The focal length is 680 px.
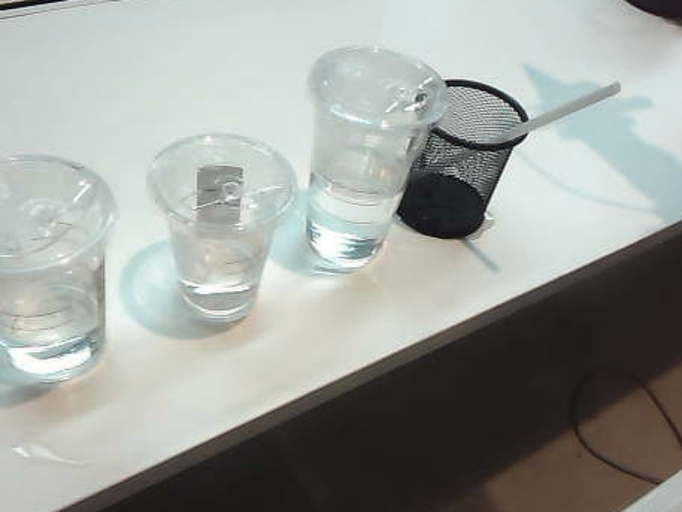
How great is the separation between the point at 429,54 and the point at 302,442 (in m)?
0.73

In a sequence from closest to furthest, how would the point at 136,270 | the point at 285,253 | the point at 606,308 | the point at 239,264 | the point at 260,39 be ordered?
the point at 239,264
the point at 136,270
the point at 285,253
the point at 260,39
the point at 606,308

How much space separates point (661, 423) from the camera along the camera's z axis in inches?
54.94

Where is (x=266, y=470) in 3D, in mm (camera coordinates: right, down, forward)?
(-131, 379, 1171)

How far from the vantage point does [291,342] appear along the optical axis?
1.606 ft

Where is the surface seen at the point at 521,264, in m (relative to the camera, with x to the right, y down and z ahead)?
(0.153, 0.008, 0.586)

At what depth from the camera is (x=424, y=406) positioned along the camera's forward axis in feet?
4.35

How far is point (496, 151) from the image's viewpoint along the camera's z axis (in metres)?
0.54

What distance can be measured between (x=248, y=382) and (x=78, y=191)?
6.71 inches

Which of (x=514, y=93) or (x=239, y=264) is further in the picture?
(x=514, y=93)

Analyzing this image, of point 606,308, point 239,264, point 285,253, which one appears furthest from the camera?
point 606,308

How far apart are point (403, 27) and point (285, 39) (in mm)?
157

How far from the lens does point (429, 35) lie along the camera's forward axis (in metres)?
0.85

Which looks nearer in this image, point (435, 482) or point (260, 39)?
point (260, 39)

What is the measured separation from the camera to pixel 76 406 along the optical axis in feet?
1.40

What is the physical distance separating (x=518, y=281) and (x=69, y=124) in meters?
0.43

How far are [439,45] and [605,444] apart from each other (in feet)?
2.91

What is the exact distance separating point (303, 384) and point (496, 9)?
65.9 centimetres

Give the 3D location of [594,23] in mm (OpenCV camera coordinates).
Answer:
(334, -307, 943)

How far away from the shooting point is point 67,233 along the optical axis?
1.197ft

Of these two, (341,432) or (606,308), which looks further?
(606,308)

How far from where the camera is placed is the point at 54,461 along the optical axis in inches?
15.68

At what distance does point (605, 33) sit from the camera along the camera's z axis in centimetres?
92.5
